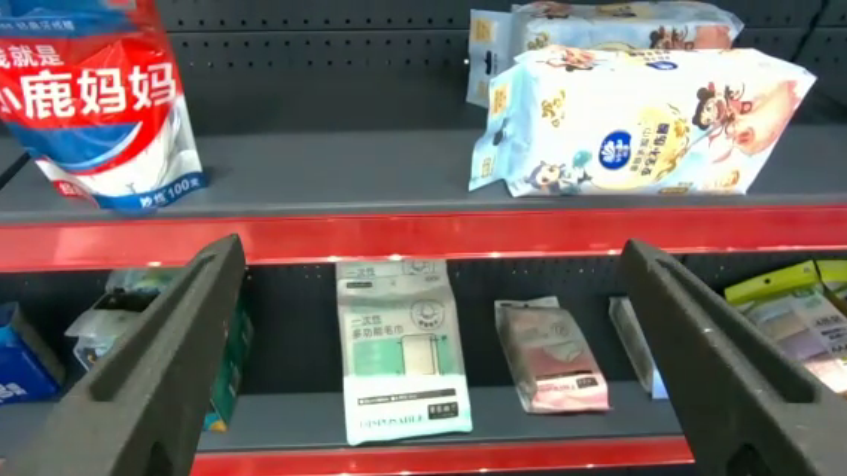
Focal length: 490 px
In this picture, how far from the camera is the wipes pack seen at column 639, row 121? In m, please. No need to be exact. 0.37 meters
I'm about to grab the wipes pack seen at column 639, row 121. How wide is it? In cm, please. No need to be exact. 11 centimeters
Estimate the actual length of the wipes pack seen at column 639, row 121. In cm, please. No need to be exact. 23 centimeters
